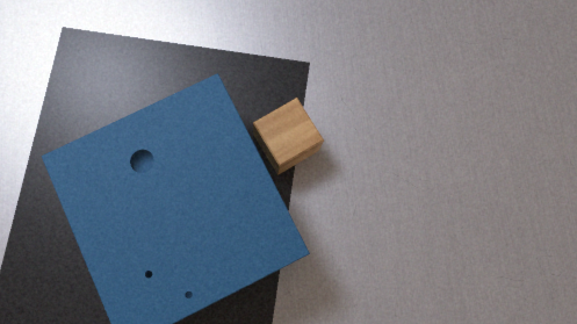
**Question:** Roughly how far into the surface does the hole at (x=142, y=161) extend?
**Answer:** 0.008 m

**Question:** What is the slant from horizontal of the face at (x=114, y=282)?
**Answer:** 0°

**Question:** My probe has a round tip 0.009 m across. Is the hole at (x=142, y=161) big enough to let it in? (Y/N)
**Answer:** Y

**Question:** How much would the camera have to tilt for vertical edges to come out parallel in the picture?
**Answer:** 78°

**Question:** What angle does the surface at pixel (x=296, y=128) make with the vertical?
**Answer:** 90°

